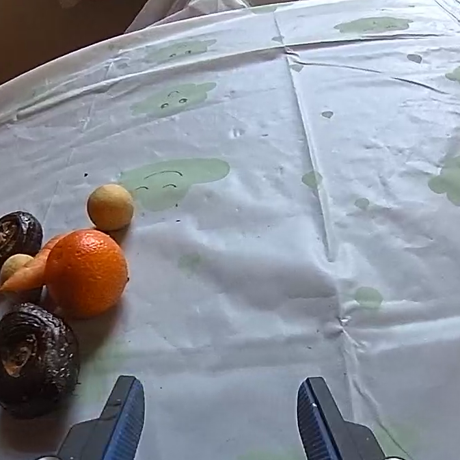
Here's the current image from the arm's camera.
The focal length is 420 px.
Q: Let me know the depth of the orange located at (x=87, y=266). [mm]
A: about 172 mm
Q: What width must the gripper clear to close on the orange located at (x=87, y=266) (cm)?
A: about 3.8 cm
